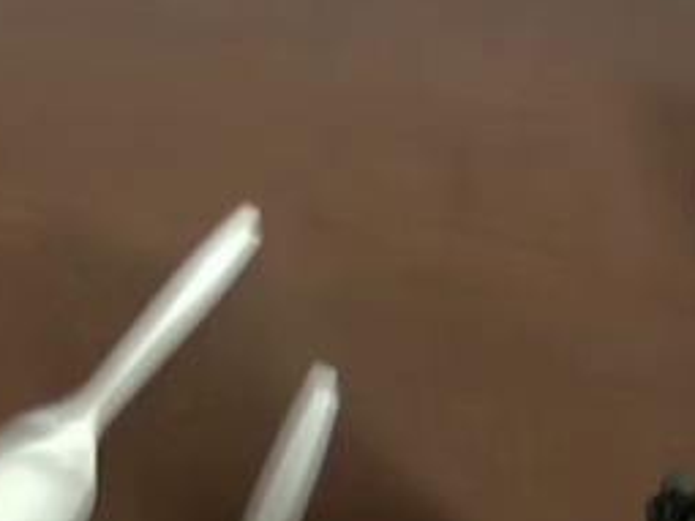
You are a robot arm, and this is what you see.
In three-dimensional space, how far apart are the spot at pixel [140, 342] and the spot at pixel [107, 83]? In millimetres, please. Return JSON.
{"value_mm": 148}

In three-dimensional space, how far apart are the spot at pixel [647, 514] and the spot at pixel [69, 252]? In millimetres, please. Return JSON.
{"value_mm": 204}

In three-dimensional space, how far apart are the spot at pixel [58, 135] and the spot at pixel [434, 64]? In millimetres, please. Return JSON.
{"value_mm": 178}

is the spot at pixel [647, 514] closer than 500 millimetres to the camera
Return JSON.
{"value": true}

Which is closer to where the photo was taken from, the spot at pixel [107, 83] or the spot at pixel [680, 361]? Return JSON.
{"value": "spot at pixel [680, 361]"}

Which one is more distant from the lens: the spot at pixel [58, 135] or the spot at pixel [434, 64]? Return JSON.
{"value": "spot at pixel [434, 64]"}

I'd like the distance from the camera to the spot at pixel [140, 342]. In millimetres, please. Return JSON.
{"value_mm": 285}

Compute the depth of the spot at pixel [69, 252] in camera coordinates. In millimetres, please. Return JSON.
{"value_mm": 309}

